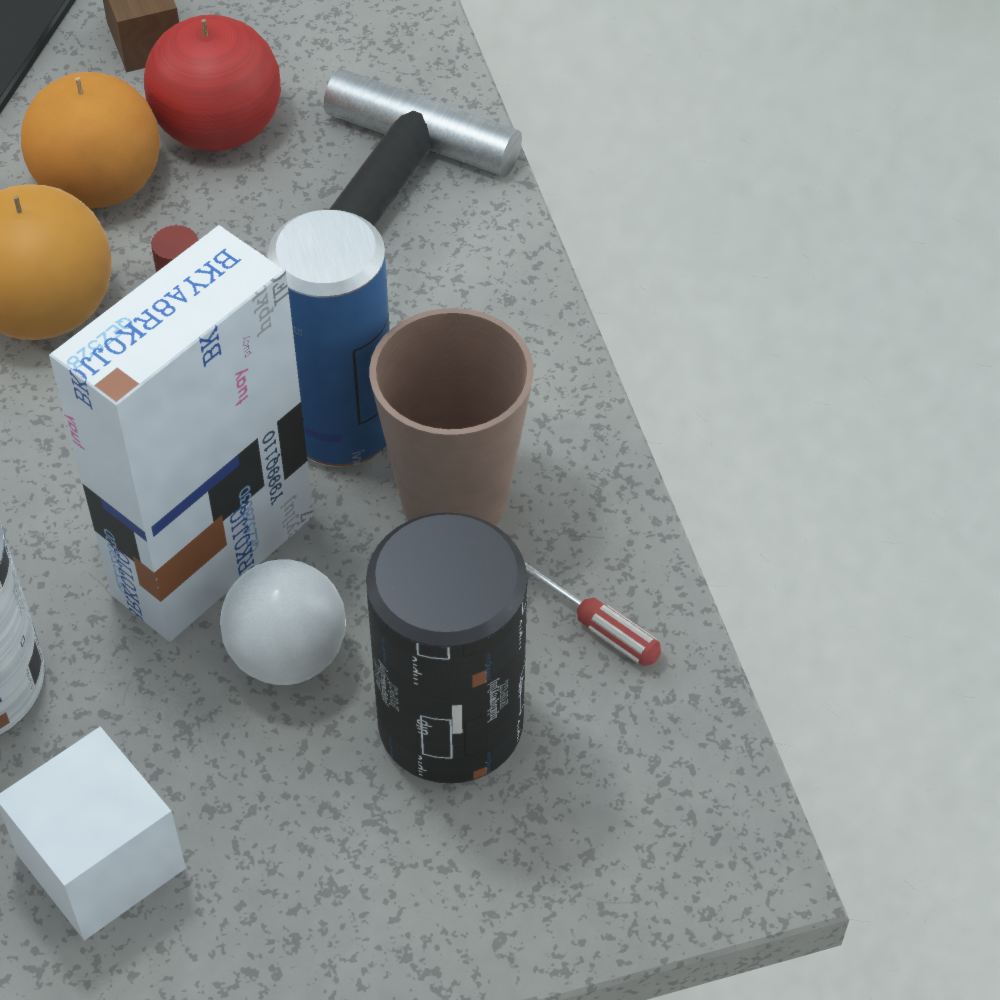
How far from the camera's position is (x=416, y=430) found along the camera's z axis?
938mm

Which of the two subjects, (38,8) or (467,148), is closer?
(467,148)

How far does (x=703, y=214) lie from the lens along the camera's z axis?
7.164 ft

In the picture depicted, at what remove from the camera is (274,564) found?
3.116 feet

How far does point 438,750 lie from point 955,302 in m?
1.327

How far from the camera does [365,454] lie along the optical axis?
3.411 feet

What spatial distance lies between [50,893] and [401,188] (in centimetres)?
43.9

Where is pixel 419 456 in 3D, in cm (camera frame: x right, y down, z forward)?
(-3.6, -2.0, 95.7)

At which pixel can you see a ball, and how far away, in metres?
(283,622), 0.931 metres

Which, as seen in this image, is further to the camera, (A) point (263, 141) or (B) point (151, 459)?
(A) point (263, 141)

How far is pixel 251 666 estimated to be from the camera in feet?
3.091

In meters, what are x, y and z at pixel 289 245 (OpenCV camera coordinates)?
(-0.095, -0.115, 0.953)

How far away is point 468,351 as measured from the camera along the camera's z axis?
99.3cm

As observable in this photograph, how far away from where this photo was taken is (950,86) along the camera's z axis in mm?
2298

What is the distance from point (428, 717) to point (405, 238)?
338 millimetres

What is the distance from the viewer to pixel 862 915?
67.72 inches

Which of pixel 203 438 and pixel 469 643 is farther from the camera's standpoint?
pixel 203 438

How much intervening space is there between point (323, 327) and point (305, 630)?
138mm
